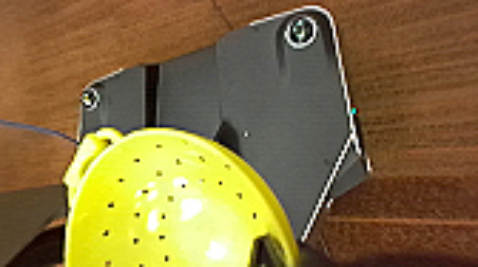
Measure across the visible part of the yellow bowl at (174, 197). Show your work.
True size: about 10.7 cm
Endpoints: (75, 197), (274, 197)
Apparent size = 274 - 75 = 199 px
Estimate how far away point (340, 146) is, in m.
0.398
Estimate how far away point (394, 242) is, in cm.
64.4
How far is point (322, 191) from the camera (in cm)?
39.1
